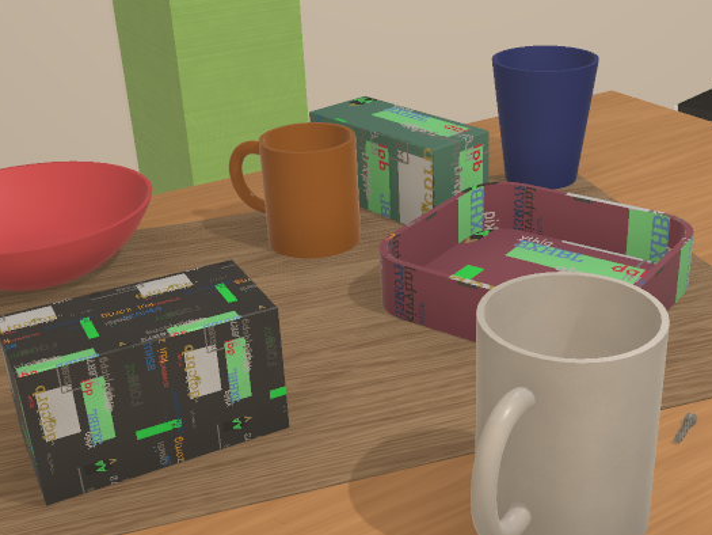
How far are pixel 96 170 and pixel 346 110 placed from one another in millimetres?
199

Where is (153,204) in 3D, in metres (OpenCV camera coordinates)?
(-0.164, -0.051, 0.813)

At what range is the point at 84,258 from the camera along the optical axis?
0.650m

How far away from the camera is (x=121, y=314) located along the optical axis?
48.6 centimetres

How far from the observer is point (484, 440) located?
0.366 metres

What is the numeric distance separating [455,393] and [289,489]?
115 millimetres

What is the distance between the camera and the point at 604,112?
98.1 cm

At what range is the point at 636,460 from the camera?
1.307 feet

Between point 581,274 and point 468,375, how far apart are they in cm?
13.6

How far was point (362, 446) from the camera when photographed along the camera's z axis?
1.635ft

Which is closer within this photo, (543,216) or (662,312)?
(662,312)

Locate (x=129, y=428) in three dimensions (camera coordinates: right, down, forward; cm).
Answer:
(-10.8, 7.6, 47.3)

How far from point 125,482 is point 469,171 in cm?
36.3

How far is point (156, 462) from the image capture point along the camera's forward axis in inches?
19.18

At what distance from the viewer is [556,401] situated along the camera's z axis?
0.379 metres

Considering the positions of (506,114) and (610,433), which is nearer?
(610,433)
